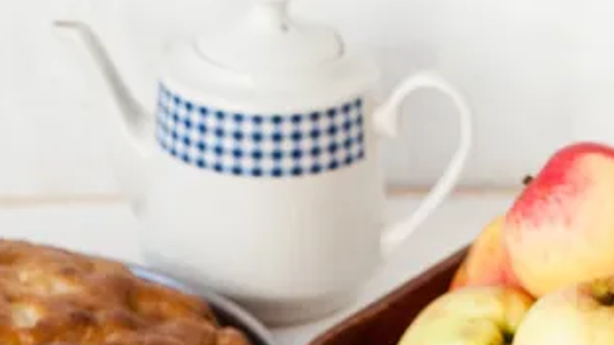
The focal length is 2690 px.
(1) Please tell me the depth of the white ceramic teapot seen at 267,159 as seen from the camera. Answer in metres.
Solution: 1.25 m
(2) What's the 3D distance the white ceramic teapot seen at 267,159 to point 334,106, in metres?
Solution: 0.04 m
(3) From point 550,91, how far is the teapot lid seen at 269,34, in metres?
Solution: 0.26 m
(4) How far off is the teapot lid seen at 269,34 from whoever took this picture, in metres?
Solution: 1.26 m
